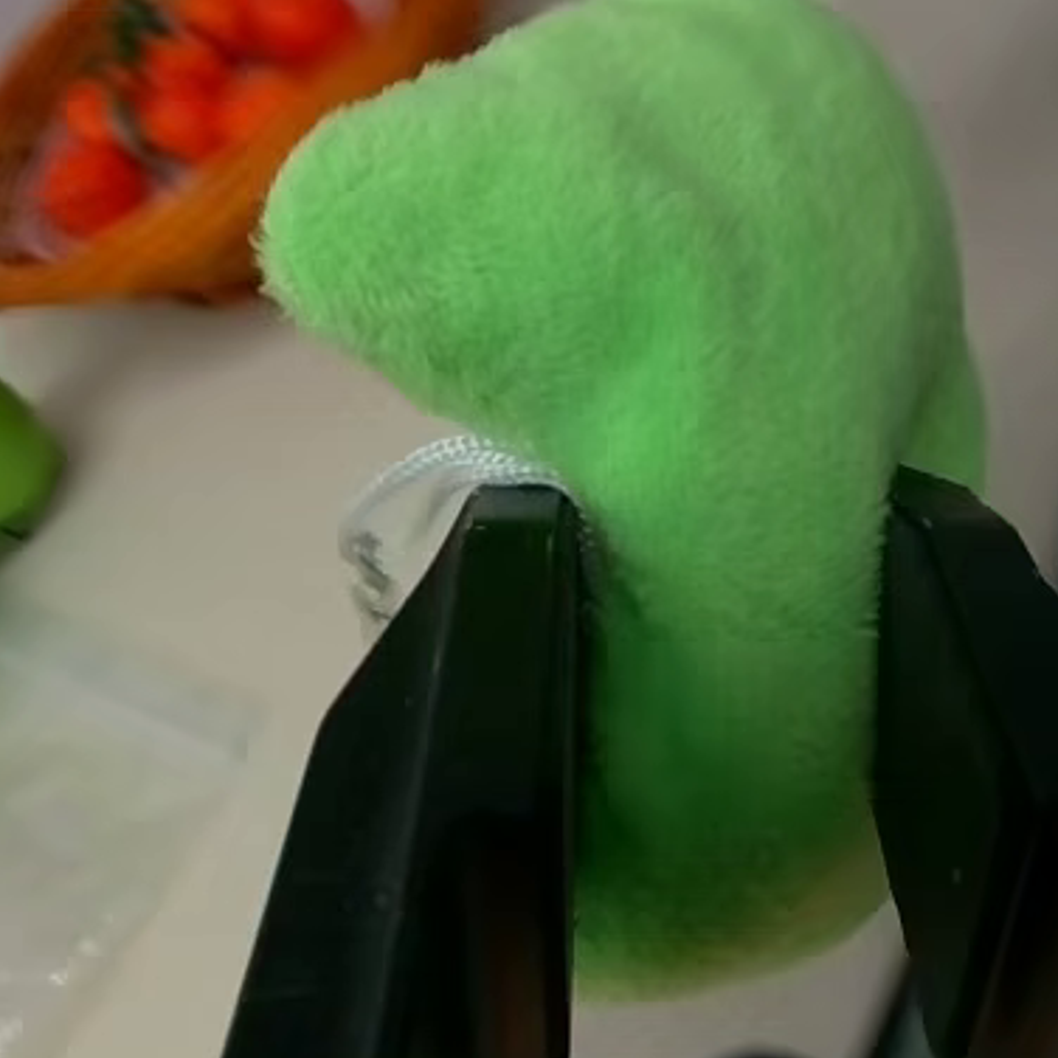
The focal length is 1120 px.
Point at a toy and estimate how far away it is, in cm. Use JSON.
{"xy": [679, 417], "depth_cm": 8.3}
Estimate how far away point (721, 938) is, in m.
0.09
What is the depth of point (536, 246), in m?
0.08
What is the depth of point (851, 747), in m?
0.09
